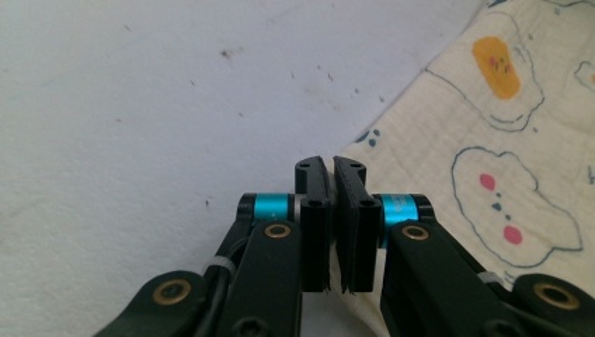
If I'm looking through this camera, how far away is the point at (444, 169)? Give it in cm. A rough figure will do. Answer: Roughly 13 centimeters.
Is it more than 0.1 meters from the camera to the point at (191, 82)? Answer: yep
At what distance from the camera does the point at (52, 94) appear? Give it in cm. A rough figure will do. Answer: It's roughly 14 centimeters from the lens.
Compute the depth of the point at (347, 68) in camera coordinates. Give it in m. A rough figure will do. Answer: The depth is 0.18 meters.
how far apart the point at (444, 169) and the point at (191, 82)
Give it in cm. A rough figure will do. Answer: That's roughly 13 centimeters.
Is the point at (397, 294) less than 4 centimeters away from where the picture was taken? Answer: nope
